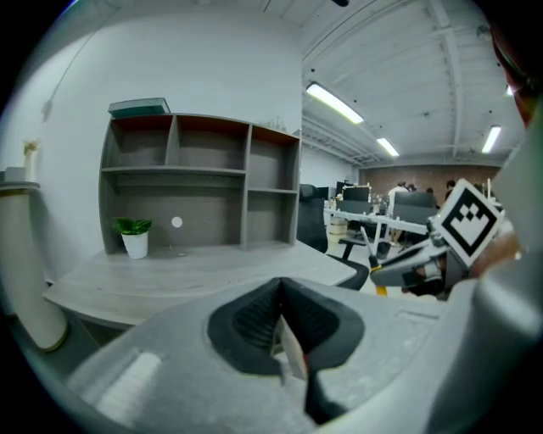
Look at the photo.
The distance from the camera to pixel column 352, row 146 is 339 centimeters.
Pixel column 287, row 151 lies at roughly 68 centimeters from the camera.
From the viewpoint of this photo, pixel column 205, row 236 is 56 centimeters away.
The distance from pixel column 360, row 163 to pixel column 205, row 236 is 580 centimeters.
